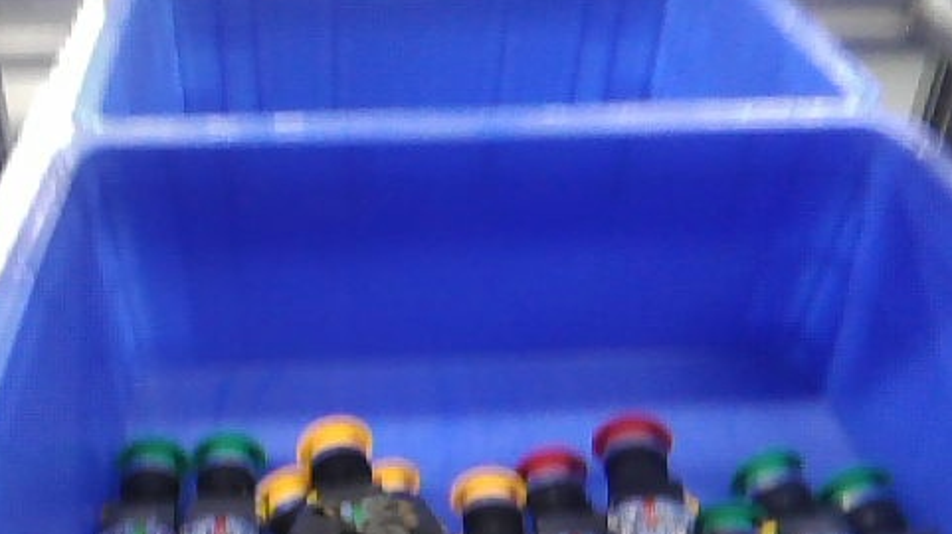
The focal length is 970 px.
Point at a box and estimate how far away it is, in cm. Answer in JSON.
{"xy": [644, 12], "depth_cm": 77.8}
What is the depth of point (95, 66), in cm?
54.9
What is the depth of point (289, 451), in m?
0.532
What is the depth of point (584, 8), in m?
0.775
